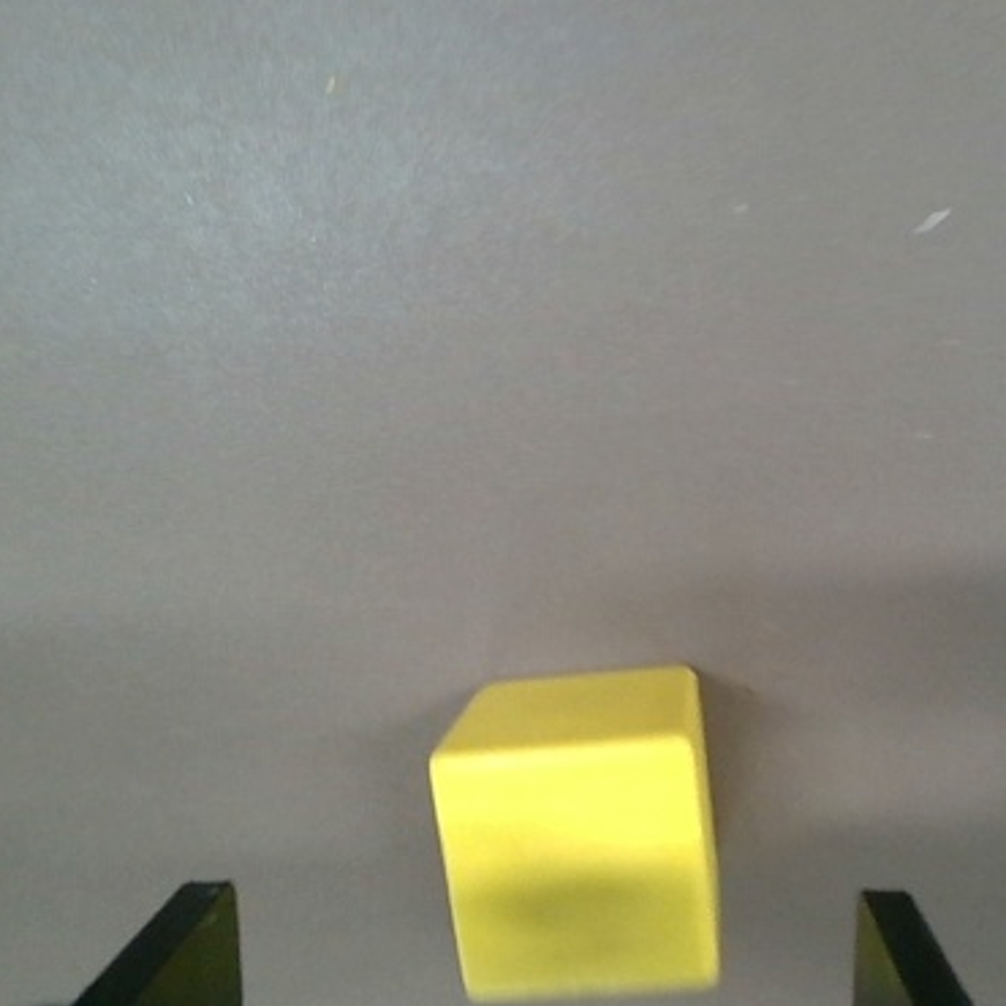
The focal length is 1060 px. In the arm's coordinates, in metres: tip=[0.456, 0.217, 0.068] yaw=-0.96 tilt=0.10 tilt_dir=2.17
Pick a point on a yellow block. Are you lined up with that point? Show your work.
Yellow block: pixel (580, 830)
Where the gripper would land: (580, 845)
Error right in the picture ≈ 0.000 m
Error up in the picture ≈ 0.003 m
Picture right, in the arm's axes = (cos(yaw), sin(yaw)) = (cos(-0.96), sin(-0.96)) = (0.574, -0.819)
Picture up, in the arm's axes = (-sin(yaw), cos(yaw)) = (0.819, 0.574)
Move = error right * picture right + error up * picture up = 0.000 * (0.574, -0.819) + 0.003 * (0.819, 0.574) = (0.002, 0.002) m
Goal = tip + move = (0.456, 0.217) + (0.002, 0.002) = (0.458, 0.219) m
Length of the move = sqrt(0.002^2 + 0.002^2) = 0.003 m
Lined up (within 0.02 m)? 0.003 < 0.02, so yes
